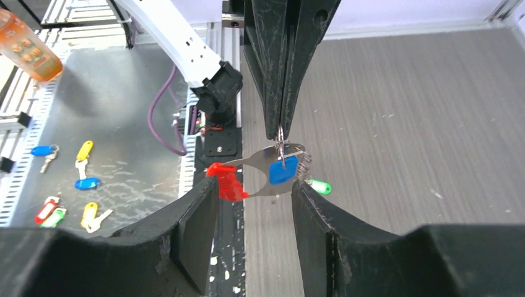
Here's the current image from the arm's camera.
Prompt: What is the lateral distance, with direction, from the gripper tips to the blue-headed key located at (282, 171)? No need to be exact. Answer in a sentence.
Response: Compared with the fingertips, the blue-headed key located at (282, 171) sits off to the side by 2 cm to the right.

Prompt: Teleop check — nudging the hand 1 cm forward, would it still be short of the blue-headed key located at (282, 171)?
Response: Yes.

